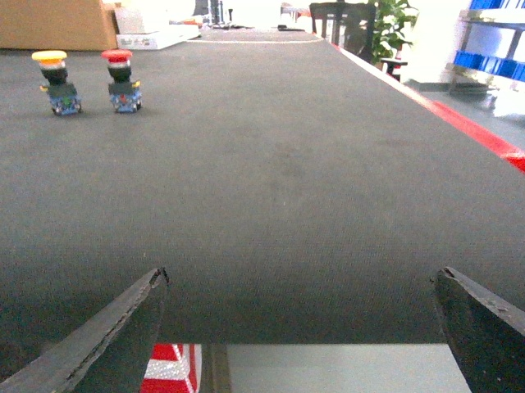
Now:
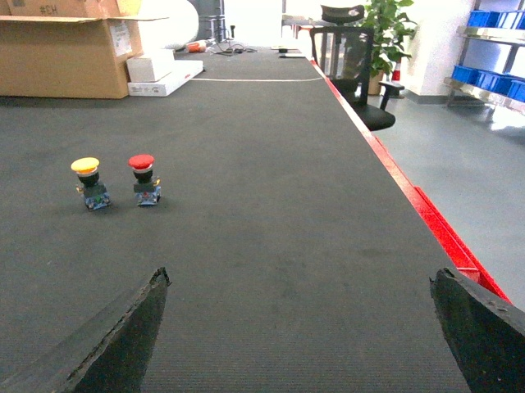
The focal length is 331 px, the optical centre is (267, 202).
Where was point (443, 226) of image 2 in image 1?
[472, 128]
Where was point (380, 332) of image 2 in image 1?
[411, 203]
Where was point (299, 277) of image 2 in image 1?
[304, 160]
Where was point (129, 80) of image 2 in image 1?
[117, 32]
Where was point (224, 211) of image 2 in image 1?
[214, 116]
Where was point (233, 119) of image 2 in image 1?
[228, 63]
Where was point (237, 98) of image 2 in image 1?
[233, 51]
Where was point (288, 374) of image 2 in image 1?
[293, 240]
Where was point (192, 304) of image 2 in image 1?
[169, 181]
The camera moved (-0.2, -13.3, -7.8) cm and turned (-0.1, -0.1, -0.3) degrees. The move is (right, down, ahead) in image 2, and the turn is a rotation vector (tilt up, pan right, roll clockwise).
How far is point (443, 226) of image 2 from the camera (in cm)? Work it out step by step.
Match in image 1: (472, 128)
Lens distortion: small
Without the rotation = (472, 128) rotated by (0.1, 0.1, 0.3) degrees = (473, 128)
Disparity in y = 128 - 226 = -98 px
Pixels from centre = 128 - 202 = -74 px
Depth = (focal length * move down - pixels from centre * move ahead) / disparity = (331 * (-13.3) - (-74) * (-7.8)) / (-98) = (-4402.3 - 577.2) / (-98) = -4979.5 / (-98) = 50.8 cm
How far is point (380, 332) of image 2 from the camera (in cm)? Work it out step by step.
Match in image 1: (411, 203)
Lens distortion: small
Without the rotation = (411, 203) rotated by (0.1, 0.1, 0.3) degrees = (412, 203)
Disparity in y = 203 - 332 = -129 px
Pixels from centre = 203 - 202 = 1 px
Depth = (focal length * move down - pixels from centre * move ahead) / disparity = (331 * (-13.3) - 1 * (-7.8)) / (-129) = (-4402.3 - (-7.8)) / (-129) = -4394.5 / (-129) = 34.1 cm
